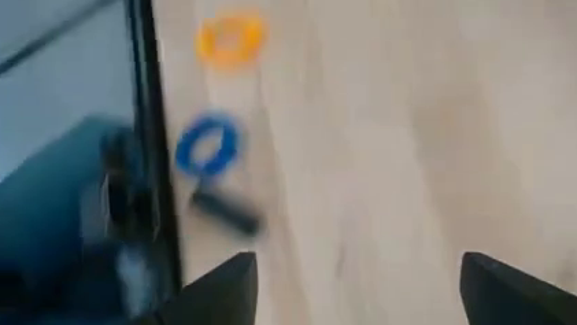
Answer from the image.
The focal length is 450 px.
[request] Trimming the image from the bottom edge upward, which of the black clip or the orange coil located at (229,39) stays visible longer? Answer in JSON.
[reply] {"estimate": "the orange coil"}
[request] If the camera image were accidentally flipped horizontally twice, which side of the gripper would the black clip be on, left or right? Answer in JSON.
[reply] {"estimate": "left"}
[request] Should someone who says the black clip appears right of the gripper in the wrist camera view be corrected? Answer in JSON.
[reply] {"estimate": "yes"}
